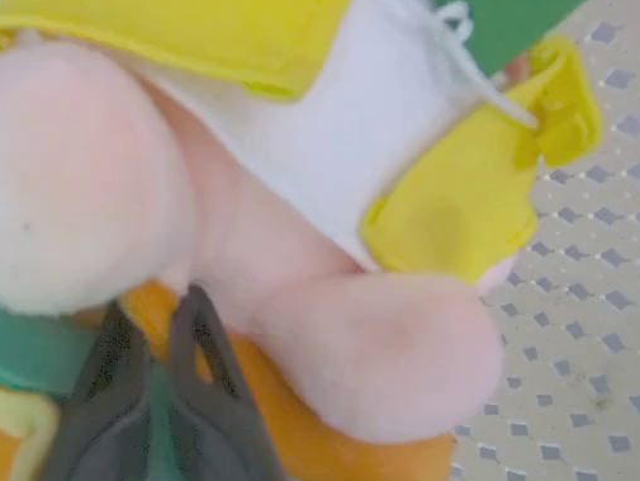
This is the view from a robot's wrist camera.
Which is further off, the spot at 165,4 or the spot at 470,236? Tell me briefly.
I'd go with the spot at 470,236.
Would you say the spot at 418,335 lies more than 140 mm from where the camera is? Yes or no?
no
depth check: the spot at 482,198 vs the spot at 155,46, which is farther
Tell me briefly.
That's the spot at 482,198.
The spot at 482,198 to the spot at 147,112, how far? Tell me briefly.
Best guess: 62 mm.
Say the depth of the spot at 332,311. Tell me briefly.
Estimated at 103 mm.
From the camera, how far is the spot at 147,112? Tell me briefly.
Around 89 mm.
